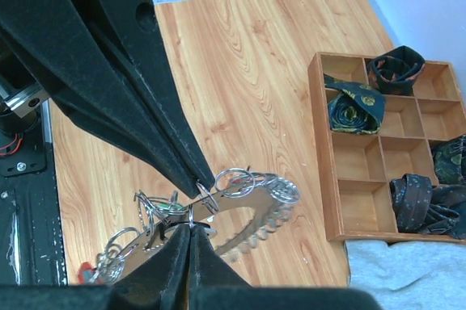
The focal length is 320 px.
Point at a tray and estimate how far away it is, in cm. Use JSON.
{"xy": [358, 165], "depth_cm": 54.9}
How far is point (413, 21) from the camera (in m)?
0.645
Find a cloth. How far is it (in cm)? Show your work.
Location: (357, 111)
Endpoints: (328, 102), (384, 109)
Size in the image = sqrt((384 - 328)^2 + (109 - 102)^2) = 56 px
Actual size: about 8.9 cm
Distance from the camera = focal length * actual size / size in the image = 320 * 8.9 / 56 = 50.9 cm
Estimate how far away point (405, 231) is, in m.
0.468
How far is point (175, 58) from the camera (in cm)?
61.1
